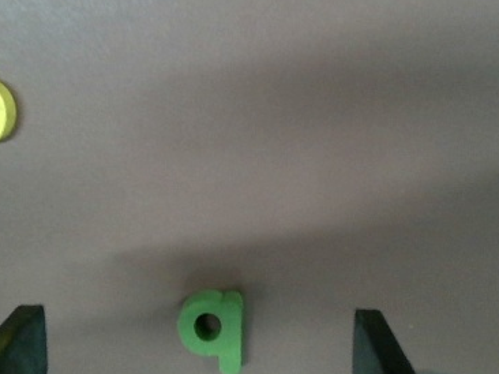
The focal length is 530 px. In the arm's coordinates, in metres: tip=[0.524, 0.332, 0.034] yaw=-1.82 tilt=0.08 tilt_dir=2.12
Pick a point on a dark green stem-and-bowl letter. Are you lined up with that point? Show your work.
Dark green stem-and-bowl letter: pixel (212, 324)
Where the gripper would land: (215, 270)
Offset right in the picture ~ -0.002 m
Offset up in the picture ~ -0.022 m
Picture right, in the arm's axes = (cos(yaw), sin(yaw)) = (cos(-1.82), sin(-1.82)) = (-0.247, -0.969)
Picture up, in the arm's axes = (-sin(yaw), cos(yaw)) = (0.969, -0.247)
Move = offset right * picture right + offset up * picture up = -0.002 * (-0.247, -0.969) + (-0.022) * (0.969, -0.247) = (-0.021, 0.007) m
Goal = tip + move = (0.524, 0.332) + (-0.021, 0.007) = (0.503, 0.339) m
Length of the move = sqrt((-0.021)**2 + 0.007**2) = 0.022 m
Lined up (within 0.02 m)? 0.022 >= 0.02, so no
